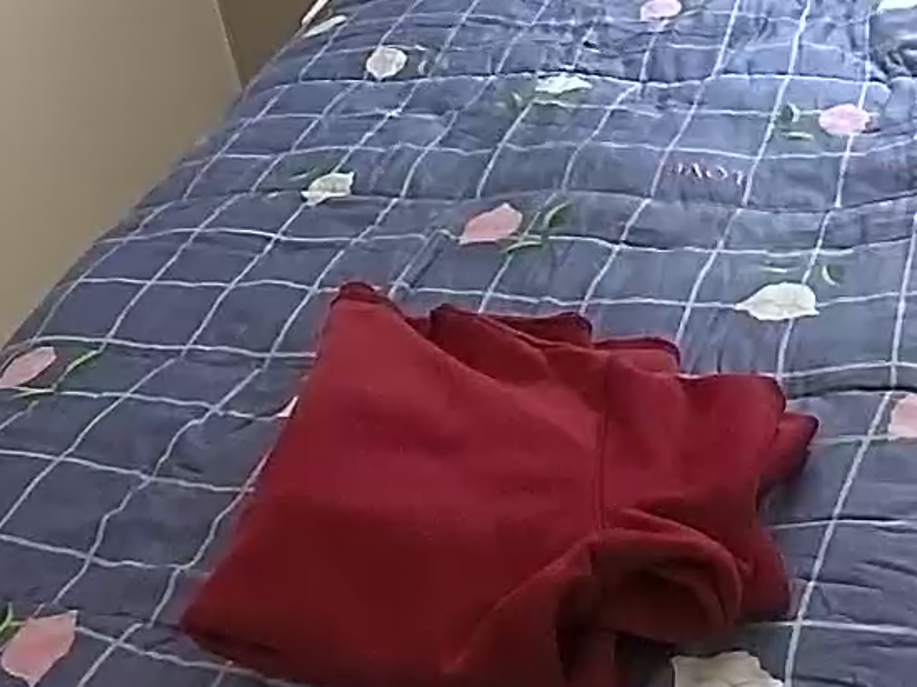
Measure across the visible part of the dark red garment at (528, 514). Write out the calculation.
Real size ~ 24.1 cm
Edges: (261, 475), (777, 552)
Size in the image = sqrt((777 - 261)**2 + (552 - 475)**2) = 522 px
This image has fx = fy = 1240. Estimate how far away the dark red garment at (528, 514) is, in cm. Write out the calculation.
Distance = focal length * real size / size in the image = 1240 * 24.1 / 522 = 57.2 cm
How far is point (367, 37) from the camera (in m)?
1.180
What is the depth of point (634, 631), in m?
0.525
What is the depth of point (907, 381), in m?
0.636
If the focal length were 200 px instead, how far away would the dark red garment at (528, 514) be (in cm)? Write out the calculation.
Distance = focal length * real size / size in the image = 200 * 24.1 / 522 = 9.2 cm
